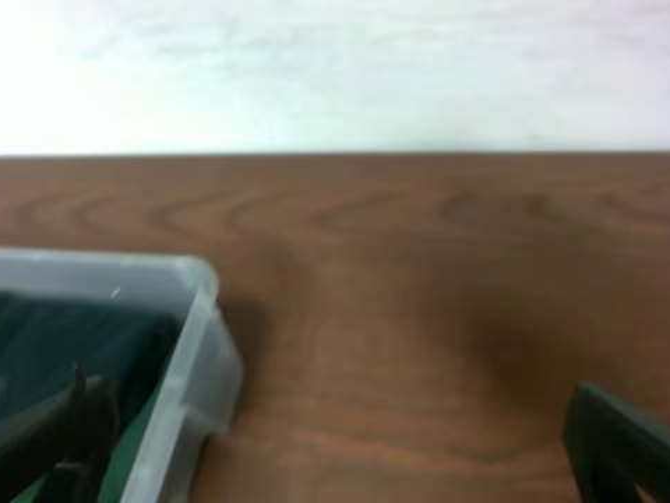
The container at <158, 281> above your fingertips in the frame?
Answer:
Yes.
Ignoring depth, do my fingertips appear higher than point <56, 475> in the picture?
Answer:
Yes.
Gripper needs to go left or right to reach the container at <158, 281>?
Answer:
Left.
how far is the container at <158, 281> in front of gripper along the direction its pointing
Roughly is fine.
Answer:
23 centimetres.
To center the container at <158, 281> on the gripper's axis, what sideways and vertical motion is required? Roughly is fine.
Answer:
Left: 14 centimetres / down: 9 centimetres.
